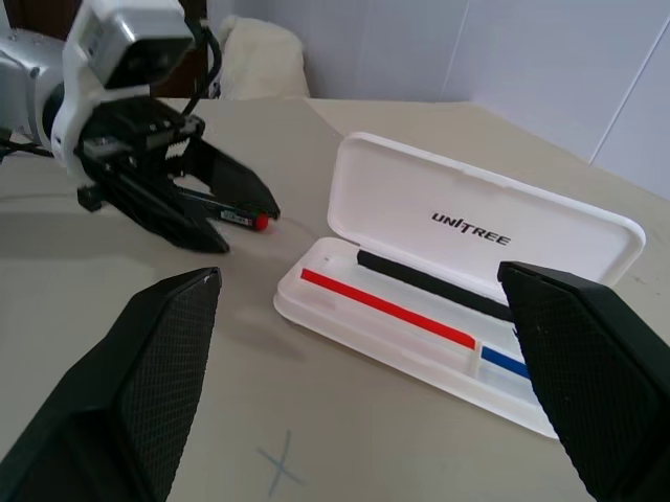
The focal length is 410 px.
Q: Less than 400 mm from the camera: is that where the spot at pixel x=375, y=227 is? (Y/N)
A: Y
Q: What's the range from the camera to the spot at pixel x=267, y=355, in millimetres? Number only.
A: 261
Q: Distance, the spot at pixel x=361, y=144 to the spot at pixel x=98, y=92, in millimetres? Number only.
A: 157
Q: The spot at pixel x=98, y=92 and the spot at pixel x=548, y=334: which one is nearer to the camera?
A: spot at pixel x=548, y=334
Q: So how far away from us is the spot at pixel x=573, y=214 in this picture, in millimetres? Number only.
A: 240
Q: How far apart, point to point, are the spot at pixel x=548, y=334 and the spot at pixel x=375, y=227, in millimetres? Number only.
A: 214
